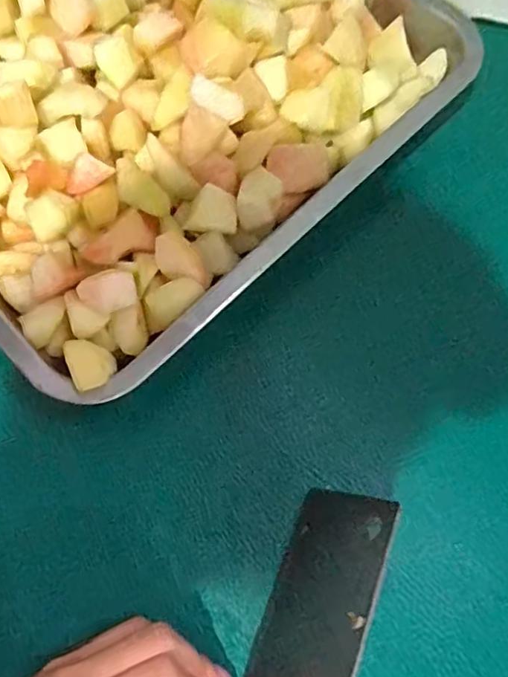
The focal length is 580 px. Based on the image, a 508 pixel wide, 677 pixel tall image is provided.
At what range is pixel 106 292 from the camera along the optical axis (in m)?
0.30

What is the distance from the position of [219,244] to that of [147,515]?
0.16m

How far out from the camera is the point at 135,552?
0.32 meters

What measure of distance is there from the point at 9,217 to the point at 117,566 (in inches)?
8.45

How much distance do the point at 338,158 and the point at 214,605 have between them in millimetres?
258

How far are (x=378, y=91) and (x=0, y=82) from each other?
22.1 cm

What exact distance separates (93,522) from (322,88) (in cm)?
28.3

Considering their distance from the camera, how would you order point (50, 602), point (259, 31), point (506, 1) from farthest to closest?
point (506, 1) → point (259, 31) → point (50, 602)

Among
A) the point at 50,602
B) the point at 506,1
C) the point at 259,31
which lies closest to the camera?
the point at 50,602

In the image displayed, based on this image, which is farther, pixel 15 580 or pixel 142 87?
pixel 142 87

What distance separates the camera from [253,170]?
0.32 m

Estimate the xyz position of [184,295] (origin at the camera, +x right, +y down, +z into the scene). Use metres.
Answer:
(-0.039, -0.023, 0.311)

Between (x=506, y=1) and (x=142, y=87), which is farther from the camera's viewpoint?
(x=506, y=1)

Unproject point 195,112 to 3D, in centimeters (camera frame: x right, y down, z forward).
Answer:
(-3.4, -12.6, 32.2)

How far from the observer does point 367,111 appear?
36.0 centimetres

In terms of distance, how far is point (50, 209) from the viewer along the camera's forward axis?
310 mm

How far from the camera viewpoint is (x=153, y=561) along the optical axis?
315 millimetres

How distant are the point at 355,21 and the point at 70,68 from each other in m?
0.18

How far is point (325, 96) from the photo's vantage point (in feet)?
1.12

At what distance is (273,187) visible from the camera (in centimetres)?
32.1

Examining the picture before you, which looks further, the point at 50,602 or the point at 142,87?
the point at 142,87

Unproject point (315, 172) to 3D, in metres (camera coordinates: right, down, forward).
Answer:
(0.034, -0.094, 0.334)

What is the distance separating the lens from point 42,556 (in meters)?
0.31
